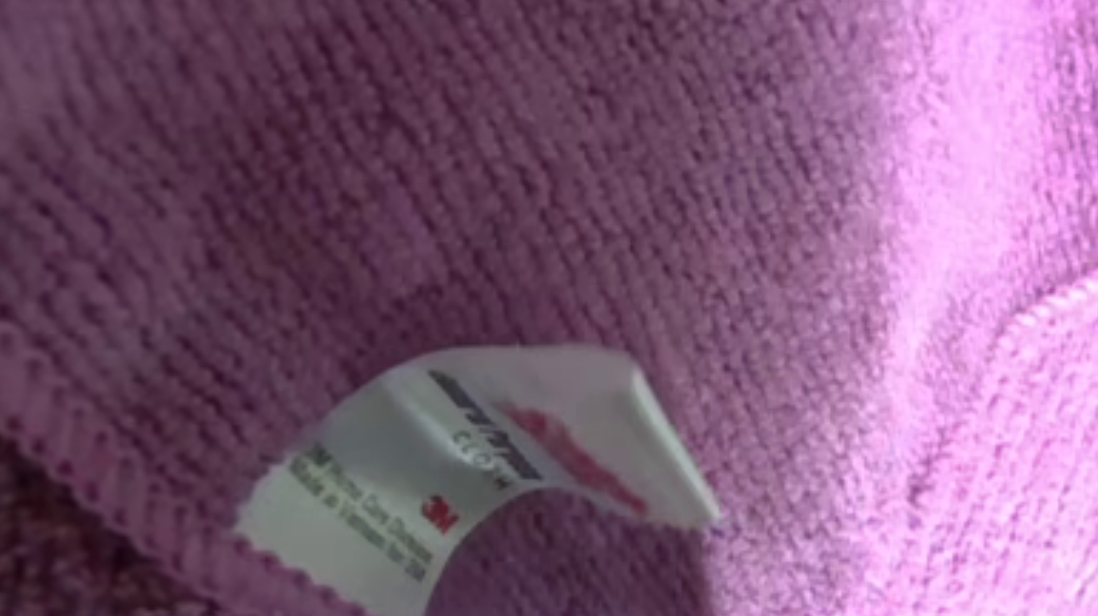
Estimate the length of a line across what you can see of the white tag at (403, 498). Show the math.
Actual size: about 3.7 cm
Edge pixels: (262, 549), (657, 407)
Size in pixels = sqrt((657 - 262)^2 + (549 - 407)^2) = 420 px
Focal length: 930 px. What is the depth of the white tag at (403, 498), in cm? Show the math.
Distance = focal length * actual size / size in pixels = 930 * 3.7 / 420 = 8.2 cm
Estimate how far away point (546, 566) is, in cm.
9.1
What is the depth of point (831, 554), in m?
0.115
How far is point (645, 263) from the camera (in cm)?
8.5
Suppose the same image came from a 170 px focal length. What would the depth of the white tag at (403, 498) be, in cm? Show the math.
Distance = focal length * actual size / size in pixels = 170 * 3.7 / 420 = 1.5 cm
